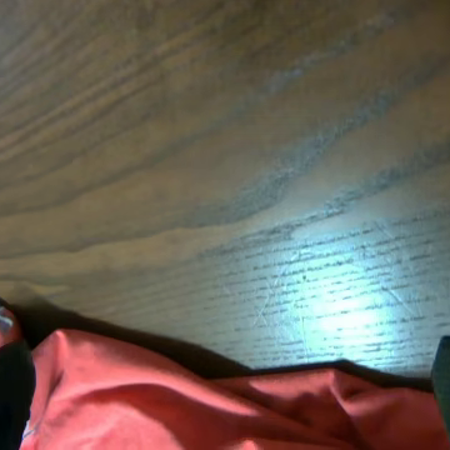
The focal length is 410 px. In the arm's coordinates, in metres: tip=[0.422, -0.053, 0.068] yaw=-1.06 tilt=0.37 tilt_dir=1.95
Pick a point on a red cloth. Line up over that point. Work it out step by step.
Red cloth: pixel (121, 399)
Where the gripper would land: (302, 241)
Offset right in the image ≈ -0.091 m
Offset up in the image ≈ -0.106 m
Image right, in the arm's axes = (cos(yaw), sin(yaw)) = (cos(-1.06), sin(-1.06)) = (0.489, -0.872)
Image up, in the arm's axes = (-sin(yaw), cos(yaw)) = (0.872, 0.489)
Move = offset right × image right + offset up × image up = -0.091 × (0.489, -0.872) + (-0.106) × (0.872, 0.489) = (-0.137, 0.028) m
New position = tip + move = (0.422, -0.053) + (-0.137, 0.028) = (0.285, -0.025) m
Length of the move = √((-0.137)² + 0.028²) = 0.140 m
Lined up already (within 0.02 m)? 0.140 ≥ 0.02, so no
